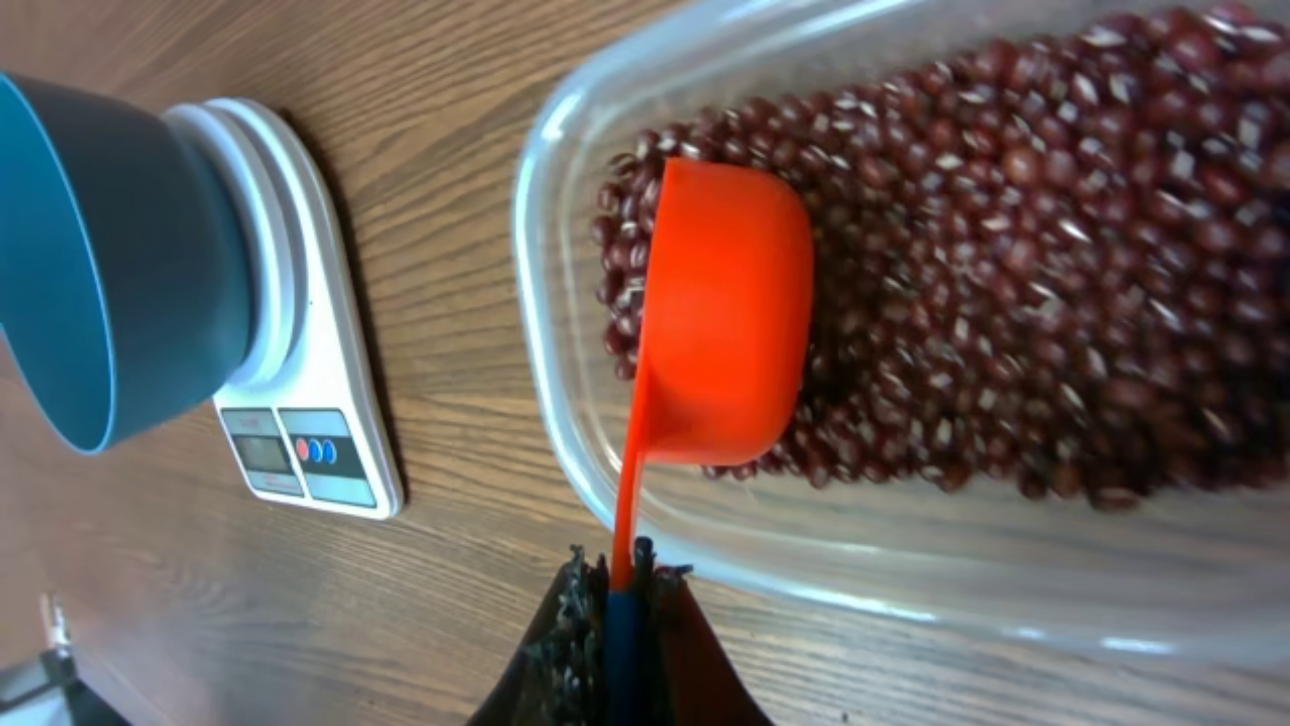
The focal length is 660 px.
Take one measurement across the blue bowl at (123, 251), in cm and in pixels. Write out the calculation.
Real span ~ 13.9 cm
Edge pixels: (125, 105), (125, 436)
Span in pixels = 436 - 105 = 331 px
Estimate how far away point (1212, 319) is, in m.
0.117
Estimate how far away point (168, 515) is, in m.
0.558
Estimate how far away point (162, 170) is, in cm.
26.5
